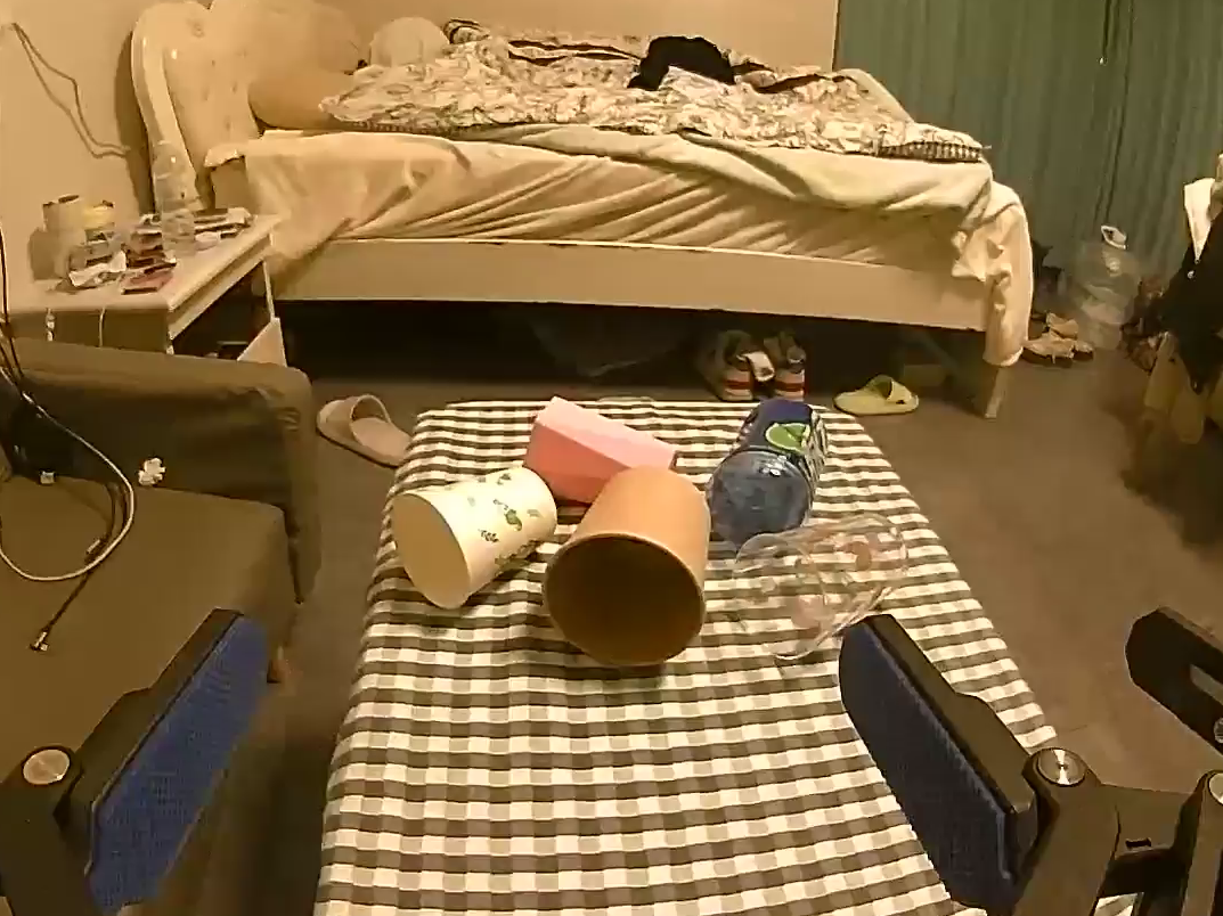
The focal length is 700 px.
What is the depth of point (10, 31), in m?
0.806
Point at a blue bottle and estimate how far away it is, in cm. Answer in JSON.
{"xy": [763, 484], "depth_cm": 43.5}
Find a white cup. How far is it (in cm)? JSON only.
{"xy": [459, 536], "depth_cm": 36.8}
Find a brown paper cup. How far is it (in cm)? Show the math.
Location: (624, 587)
Edge pixels: (586, 652), (699, 490)
Apparent size = √((699 − 586)² + (652 − 490)²) = 198 px
Actual size ≈ 11.1 cm
Depth = focal length × actual size / apparent size = 700 × 11.1 / 198 = 39.2 cm
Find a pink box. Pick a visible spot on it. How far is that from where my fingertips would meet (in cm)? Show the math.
Where the fingertips would meet: at (549, 602), depth ≈ 13.1 cm
Pink box: at (579, 448), depth ≈ 46.4 cm
Ahead = object depth − fingertip depth = 46.4 − 13.1 = 33.3 cm
Right of the fingertips ≈ 1.9 cm
Down from the fingertips ≈ -1.6 cm
Straight-line distance = √(ahead² + right² + down²) = √(33.3² + 1.9² + (-1.6)²) = 33.4 cm
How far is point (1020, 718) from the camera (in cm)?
31.7
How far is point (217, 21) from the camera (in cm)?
141.7
